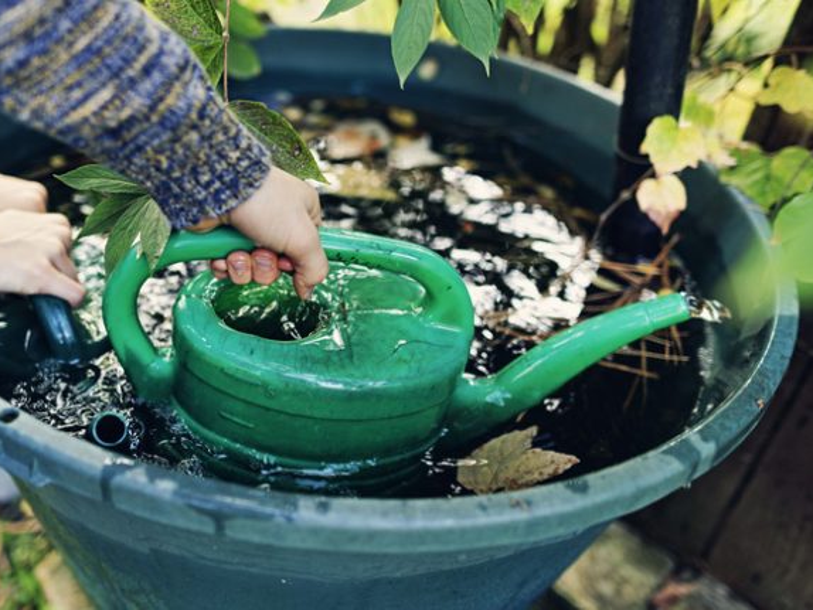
<question>Estimate the distance from the camera to the green watering can at (346, 364). Say it as you would aloud.</question>
<answer>Seventy-nine centimetres</answer>
<question>Is the watering can handle at (231, 241) or is the barrel rim at (315, 511) the farther one from the camera?</question>
<answer>The watering can handle</answer>
<question>Judging by the image, how wide do you think the watering can spout at (553, 367) is? Say it as you would aloud.</question>
<answer>Three centimetres</answer>
<question>How far is the barrel rim at (315, 511) located from the green watering can at (346, 364)? Say it as you would aloud.</question>
<answer>Sixteen centimetres</answer>
<question>From this photo, how wide is the green watering can at (346, 364)? Say it as you would aloud.</question>
<answer>Twenty centimetres</answer>
<question>Counting whichever dimension is longest, which is bigger, the watering can handle at (231, 241) or the watering can spout at (553, 367)?</question>
<answer>The watering can handle</answer>
